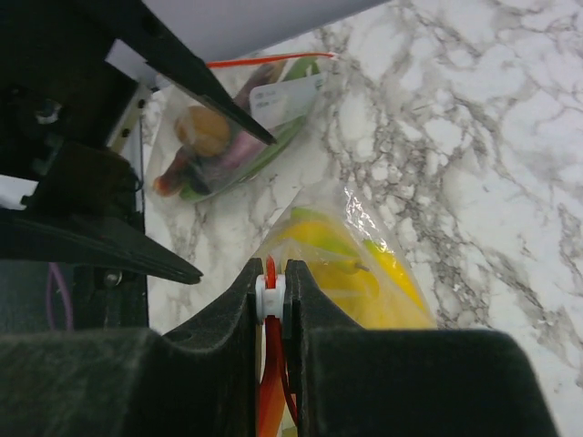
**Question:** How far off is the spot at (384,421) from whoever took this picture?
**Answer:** About 29 millimeters.

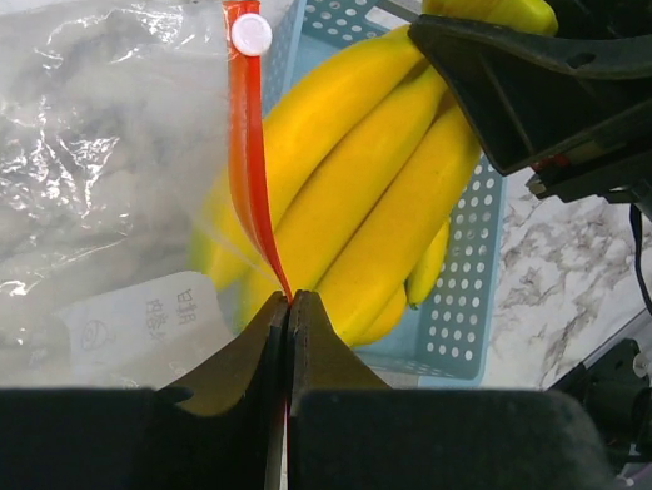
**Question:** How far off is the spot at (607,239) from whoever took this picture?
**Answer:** About 607 millimeters.

